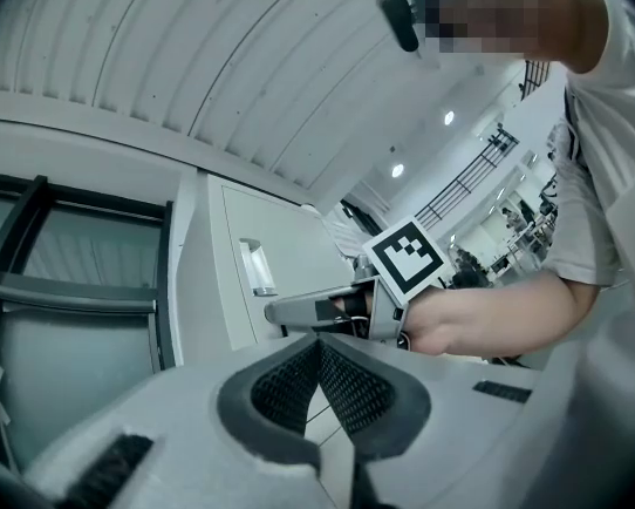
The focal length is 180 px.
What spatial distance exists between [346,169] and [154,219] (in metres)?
1.626

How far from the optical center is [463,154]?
4.851 meters

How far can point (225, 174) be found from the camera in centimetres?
114.0

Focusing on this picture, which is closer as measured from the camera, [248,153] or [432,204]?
[248,153]

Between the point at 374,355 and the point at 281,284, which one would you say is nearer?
the point at 374,355

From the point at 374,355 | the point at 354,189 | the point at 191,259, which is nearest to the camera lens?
the point at 374,355

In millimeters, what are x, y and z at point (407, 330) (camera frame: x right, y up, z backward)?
(89, -75, -158)

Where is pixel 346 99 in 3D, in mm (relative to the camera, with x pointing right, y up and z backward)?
(243, 1286, -1165)

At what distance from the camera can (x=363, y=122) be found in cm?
139.7

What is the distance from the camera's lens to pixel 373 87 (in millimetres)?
1123

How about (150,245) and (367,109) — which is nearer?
(150,245)

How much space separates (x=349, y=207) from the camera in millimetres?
5169

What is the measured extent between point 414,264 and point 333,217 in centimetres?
217.9

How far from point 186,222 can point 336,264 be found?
28.25 inches

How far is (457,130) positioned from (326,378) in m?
8.352

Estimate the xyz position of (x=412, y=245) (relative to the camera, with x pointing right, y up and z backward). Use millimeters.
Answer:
(90, 8, -156)

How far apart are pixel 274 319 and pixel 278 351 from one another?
107mm

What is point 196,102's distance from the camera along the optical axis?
77.4 centimetres

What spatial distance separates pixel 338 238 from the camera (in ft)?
1.846

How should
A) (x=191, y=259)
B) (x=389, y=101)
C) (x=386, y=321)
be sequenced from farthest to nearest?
(x=389, y=101) > (x=191, y=259) > (x=386, y=321)

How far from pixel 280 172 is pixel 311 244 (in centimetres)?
138.6

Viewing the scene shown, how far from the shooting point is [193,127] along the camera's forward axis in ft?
2.925

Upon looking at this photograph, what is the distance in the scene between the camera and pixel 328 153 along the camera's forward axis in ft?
5.153
